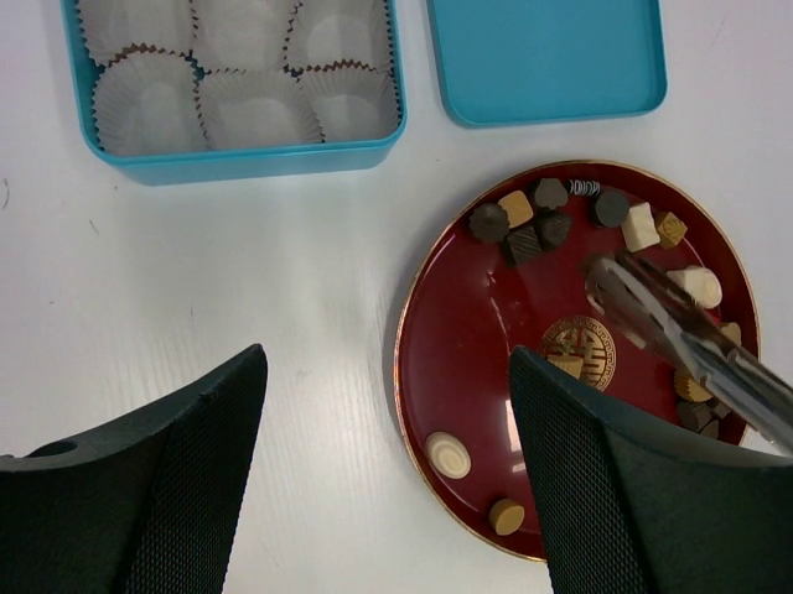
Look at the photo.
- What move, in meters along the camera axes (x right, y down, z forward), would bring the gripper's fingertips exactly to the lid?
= (0.096, -0.201, 0.220)
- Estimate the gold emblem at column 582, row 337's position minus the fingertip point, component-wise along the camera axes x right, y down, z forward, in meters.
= (0.149, 0.011, 0.232)
